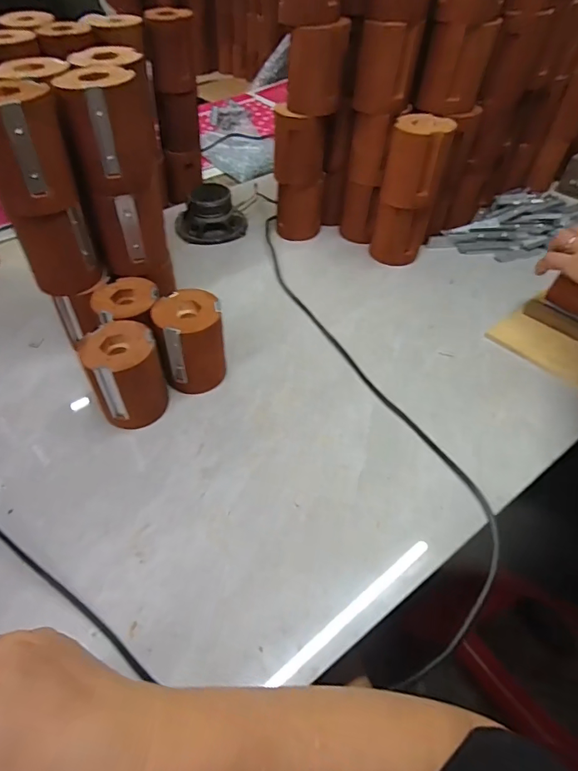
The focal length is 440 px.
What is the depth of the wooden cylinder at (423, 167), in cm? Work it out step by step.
Opposite edges: (428, 114), (404, 209)
Actual size ≈ 14.0 cm
Size in pixels = √((428 − 404)² + (209 − 114)²) = 98 px
Depth = focal length × actual size ÷ size in pixels = 440 × 14.0 ÷ 98 = 62.9 cm
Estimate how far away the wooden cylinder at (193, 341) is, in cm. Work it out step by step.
Opposite edges: (180, 289), (204, 392)
Actual size ≈ 12.7 cm
Size in pixels = √((204 − 180)² + (392 − 289)²) = 106 px
Depth = focal length × actual size ÷ size in pixels = 440 × 12.7 ÷ 106 = 52.7 cm
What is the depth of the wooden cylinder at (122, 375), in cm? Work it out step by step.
Opposite edges: (105, 323), (148, 425)
Actual size ≈ 12.3 cm
Size in pixels = √((148 − 105)² + (425 − 323)²) = 111 px
Depth = focal length × actual size ÷ size in pixels = 440 × 12.3 ÷ 111 = 48.8 cm
